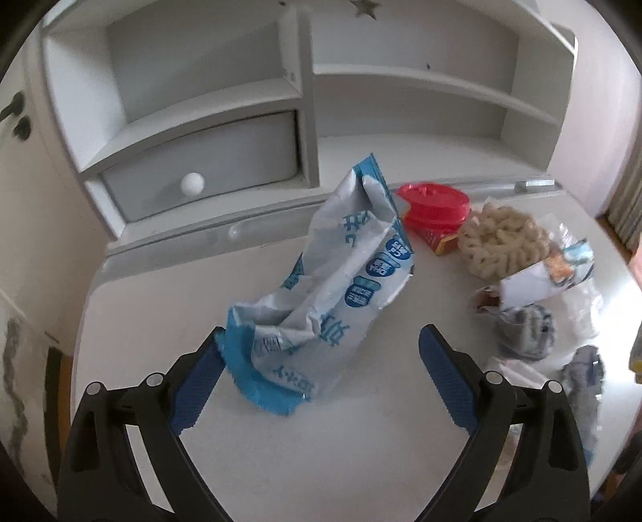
Which is further off, pixel (470, 151) or pixel (295, 388)?
A: pixel (295, 388)
B: pixel (470, 151)

B: pixel (470, 151)

What's the camera's distance to pixel (449, 268)?
A: 0.047 m
B: 0.094 m
C: 0.188 m

C: 0.188 m

For this image, determine the depth of pixel (182, 137).
A: 0.188 m
B: 0.086 m
C: 0.039 m

A: 0.188 m

farther from camera: pixel (269, 59) than pixel (354, 390)?
A: No
B: Yes

B: Yes

Determine the distance from pixel (182, 137) to pixel (354, 390).
A: 0.108 m
B: 0.166 m
C: 0.395 m
D: 0.256 m

D: 0.256 m

what depth is pixel (517, 173) at
A: 0.313 m
B: 0.174 m

A: 0.313 m

Estimate the true distance between pixel (449, 268) and pixel (517, 173).
A: 0.312 m
B: 0.620 m

A: 0.312 m

